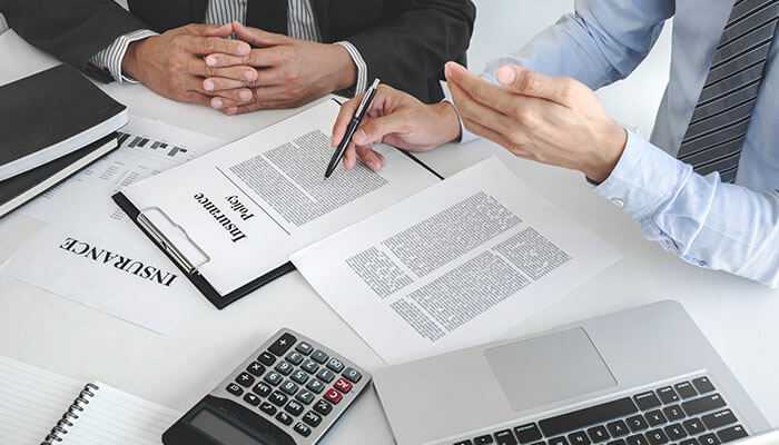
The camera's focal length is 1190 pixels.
i wonder if the black ballpoint pen is wider than 0.02 m -> no
Compute the real length of the printed document at pixel [453, 265]. -> 0.288 m
For this image, determine the depth of the paper on clipboard at pixel [264, 201]. -> 1.249 m
